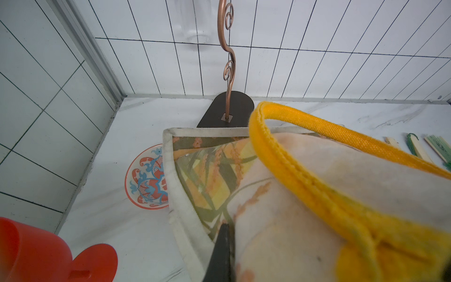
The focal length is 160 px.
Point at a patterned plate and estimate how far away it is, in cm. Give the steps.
Position in the image: (146, 178)
Opposite edges: (141, 152), (148, 209)
Apparent span = sqrt((148 - 141)**2 + (209 - 152)**2) = 57 px
Physical span ~ 10.1 cm
Depth = focal length * physical span / apparent span = 160 * 10.1 / 57 = 28.4 cm
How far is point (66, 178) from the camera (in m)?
0.325
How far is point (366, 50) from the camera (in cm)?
42.5
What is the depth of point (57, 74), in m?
0.311
